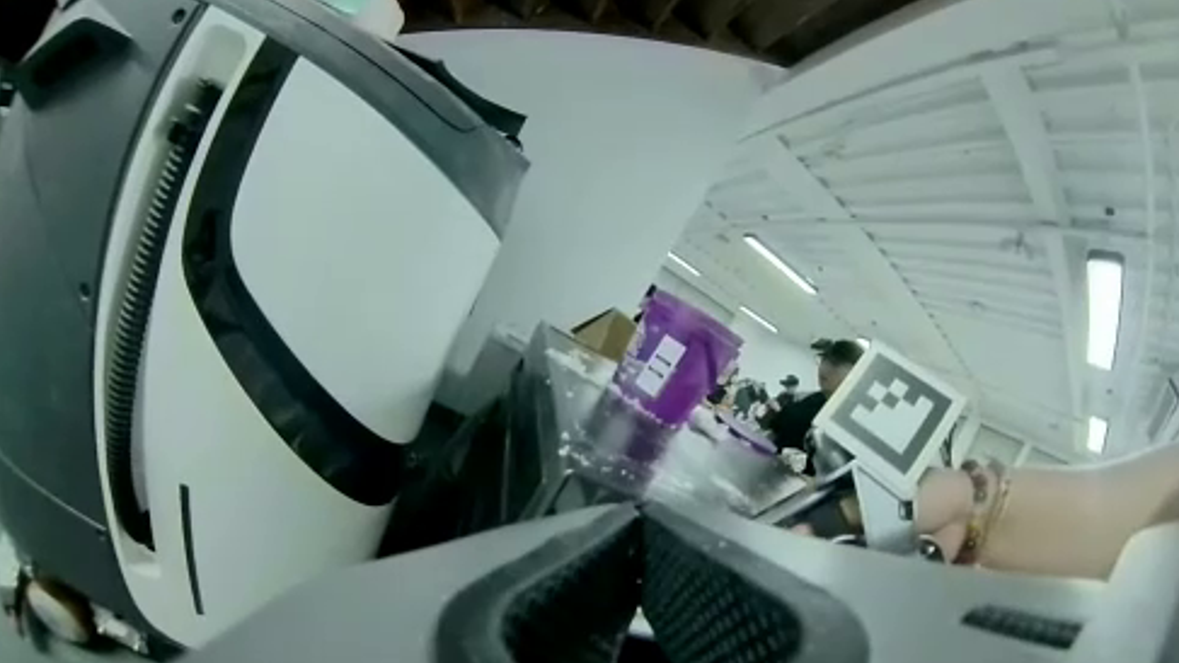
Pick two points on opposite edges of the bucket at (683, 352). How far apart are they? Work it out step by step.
True size ≈ 13.4 cm
Opposite edges: (637, 337), (713, 388)
Size in pixels = sqrt((713 - 637)^2 + (388 - 337)^2) = 92 px
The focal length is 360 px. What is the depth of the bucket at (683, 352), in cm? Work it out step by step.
Distance from the camera = focal length * true size / size in pixels = 360 * 13.4 / 92 = 52.4 cm
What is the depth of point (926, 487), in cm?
16.3
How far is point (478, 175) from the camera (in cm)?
34.3
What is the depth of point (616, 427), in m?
0.382
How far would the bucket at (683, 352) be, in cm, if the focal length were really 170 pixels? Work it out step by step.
Distance from the camera = focal length * true size / size in pixels = 170 * 13.4 / 92 = 24.8 cm
